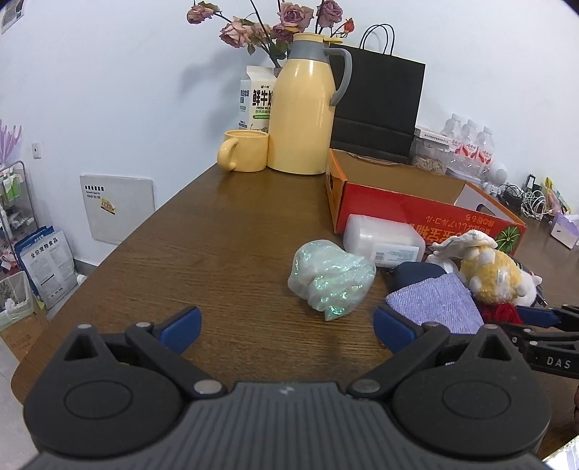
Which one is closer to the lens, the surface at column 169, row 422 or the surface at column 285, row 189, in this image?
=> surface at column 169, row 422
What's the depth to the carton at pixel column 253, row 105? [centimetres]
=> 57.0
What's the depth to the surface at column 250, row 370? [centimetres]
=> 17.5
What's the z-distance of the surface at column 336, row 58 from the camera? [centimetres]
=> 55.7
How far away from the viewer does the surface at column 147, row 387 sit? [centimetres]
=> 5.4
